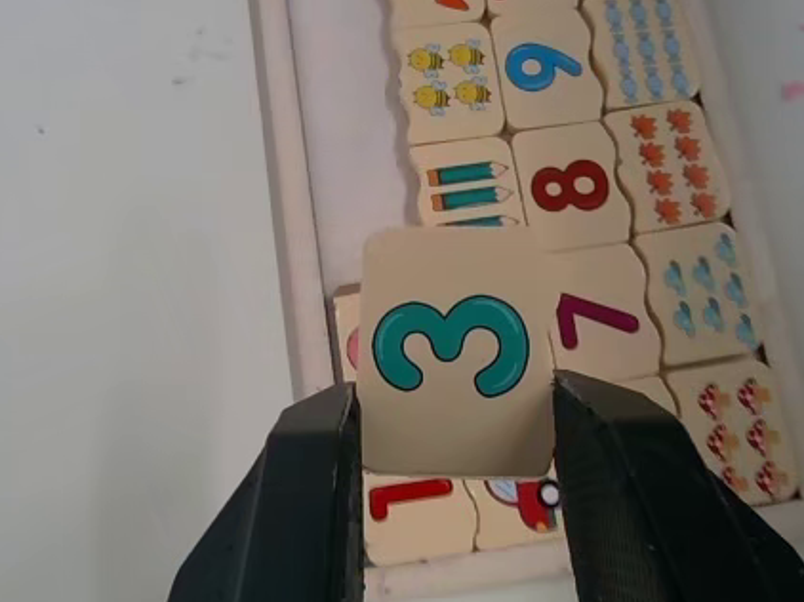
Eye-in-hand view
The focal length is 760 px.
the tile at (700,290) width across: 2.9 centimeters.
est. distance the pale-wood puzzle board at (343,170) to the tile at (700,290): 10.2 centimeters.
